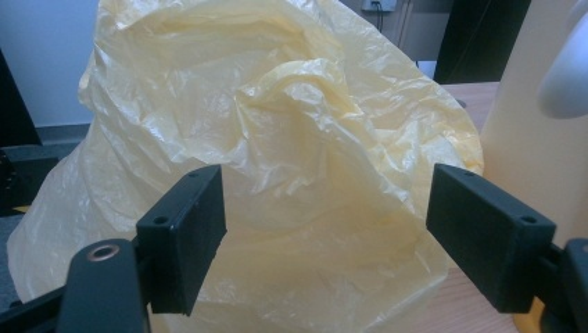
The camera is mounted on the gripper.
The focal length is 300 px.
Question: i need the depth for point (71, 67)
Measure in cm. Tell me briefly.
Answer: In this image, the depth of point (71, 67) is roughly 128.5 centimetres.

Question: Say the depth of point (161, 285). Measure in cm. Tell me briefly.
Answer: The range from the camera to point (161, 285) is 6.6 centimetres.

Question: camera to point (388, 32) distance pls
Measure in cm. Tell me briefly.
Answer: The distance between the lens and point (388, 32) is 158.8 centimetres.

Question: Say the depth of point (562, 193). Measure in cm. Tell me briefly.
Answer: From where the picture was taken, point (562, 193) is about 18.4 centimetres away.

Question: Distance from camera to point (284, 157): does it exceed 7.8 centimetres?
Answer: Yep

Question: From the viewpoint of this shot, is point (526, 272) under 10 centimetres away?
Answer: Yep

